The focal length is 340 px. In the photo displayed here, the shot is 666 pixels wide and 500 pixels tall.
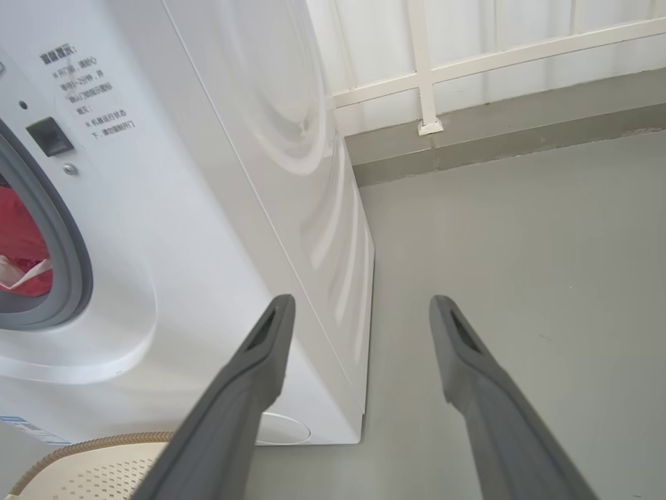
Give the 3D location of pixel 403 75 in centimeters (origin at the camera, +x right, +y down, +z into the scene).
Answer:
(20.0, -49.4, 94.2)

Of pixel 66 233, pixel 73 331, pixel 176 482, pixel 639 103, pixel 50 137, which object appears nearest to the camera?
pixel 176 482

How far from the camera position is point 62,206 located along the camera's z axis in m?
0.27

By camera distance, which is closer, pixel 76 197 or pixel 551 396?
pixel 76 197

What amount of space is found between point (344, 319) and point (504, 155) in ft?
2.39

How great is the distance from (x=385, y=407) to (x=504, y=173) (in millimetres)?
661

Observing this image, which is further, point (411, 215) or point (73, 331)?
point (411, 215)

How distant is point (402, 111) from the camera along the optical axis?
1.05m

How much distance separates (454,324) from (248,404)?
0.05 m

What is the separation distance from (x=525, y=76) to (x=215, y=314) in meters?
1.12

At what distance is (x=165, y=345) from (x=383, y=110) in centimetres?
95.2

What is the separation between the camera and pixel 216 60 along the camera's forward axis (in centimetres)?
23.8

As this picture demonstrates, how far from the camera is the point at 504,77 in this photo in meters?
0.98

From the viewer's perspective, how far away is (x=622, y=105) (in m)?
0.80

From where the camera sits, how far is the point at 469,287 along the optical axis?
0.61 m

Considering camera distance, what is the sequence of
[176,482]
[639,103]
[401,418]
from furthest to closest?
[639,103] → [401,418] → [176,482]

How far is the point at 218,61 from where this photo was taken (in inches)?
9.51

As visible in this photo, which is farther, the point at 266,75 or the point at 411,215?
the point at 411,215

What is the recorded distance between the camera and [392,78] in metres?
0.94

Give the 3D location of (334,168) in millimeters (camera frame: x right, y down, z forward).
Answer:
(4, -123, 512)

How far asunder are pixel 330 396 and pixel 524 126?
2.863ft

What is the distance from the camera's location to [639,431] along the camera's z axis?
36.8 cm

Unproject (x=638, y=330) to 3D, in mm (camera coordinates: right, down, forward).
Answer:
(438, 115, 453)
